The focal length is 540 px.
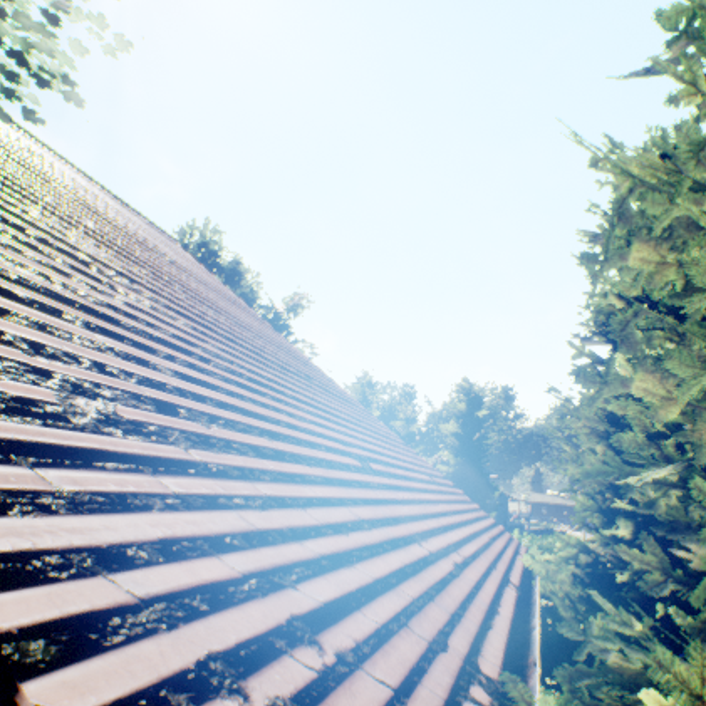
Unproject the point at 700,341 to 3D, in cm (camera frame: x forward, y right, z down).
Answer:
(234, 156, -5)

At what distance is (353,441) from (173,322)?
7.60 feet

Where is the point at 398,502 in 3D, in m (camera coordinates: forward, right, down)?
(4.69, 0.41, 1.34)

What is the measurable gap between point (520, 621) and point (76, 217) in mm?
5452

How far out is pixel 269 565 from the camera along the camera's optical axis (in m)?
1.95

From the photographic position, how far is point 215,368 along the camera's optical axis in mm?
3828

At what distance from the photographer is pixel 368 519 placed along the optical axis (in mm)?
3490

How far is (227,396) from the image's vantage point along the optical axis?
344 centimetres

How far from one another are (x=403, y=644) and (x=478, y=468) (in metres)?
51.7

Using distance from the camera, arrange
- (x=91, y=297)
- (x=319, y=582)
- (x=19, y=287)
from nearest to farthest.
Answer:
(x=319, y=582), (x=19, y=287), (x=91, y=297)

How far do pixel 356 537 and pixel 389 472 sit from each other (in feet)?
9.05

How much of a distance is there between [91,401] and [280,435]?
1.71 metres

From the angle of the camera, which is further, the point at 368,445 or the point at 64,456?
the point at 368,445

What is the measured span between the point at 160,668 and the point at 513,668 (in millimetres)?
3310

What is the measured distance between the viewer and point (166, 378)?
288cm

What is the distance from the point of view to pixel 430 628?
8.66ft

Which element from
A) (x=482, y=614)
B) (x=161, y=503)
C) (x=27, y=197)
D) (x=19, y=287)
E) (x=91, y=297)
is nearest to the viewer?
(x=161, y=503)

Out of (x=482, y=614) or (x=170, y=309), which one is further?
(x=170, y=309)

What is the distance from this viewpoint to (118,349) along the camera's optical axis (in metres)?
2.69

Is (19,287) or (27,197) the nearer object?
(19,287)

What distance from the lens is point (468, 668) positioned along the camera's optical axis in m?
2.56

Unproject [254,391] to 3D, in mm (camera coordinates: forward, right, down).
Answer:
(4109, -742, 306)

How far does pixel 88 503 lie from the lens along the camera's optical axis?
59.0 inches
